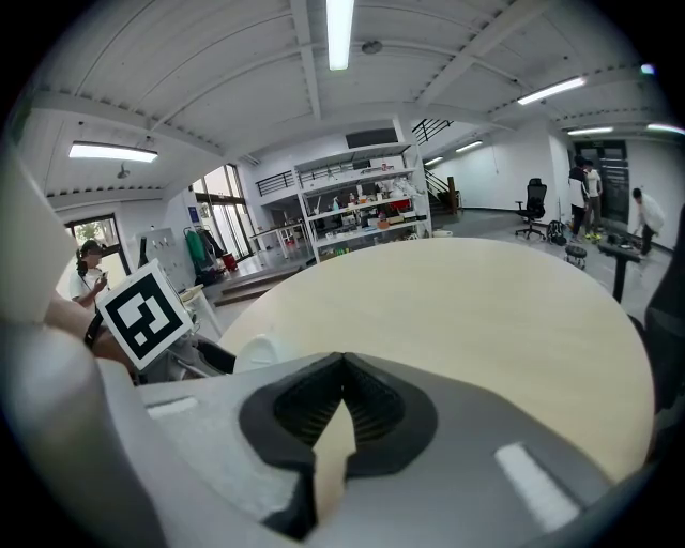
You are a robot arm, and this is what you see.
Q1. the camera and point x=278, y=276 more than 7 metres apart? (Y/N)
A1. N

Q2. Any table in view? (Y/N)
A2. Y

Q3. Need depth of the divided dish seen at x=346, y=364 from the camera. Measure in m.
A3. Divided dish not found

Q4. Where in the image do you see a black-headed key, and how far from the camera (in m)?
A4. Not in the image

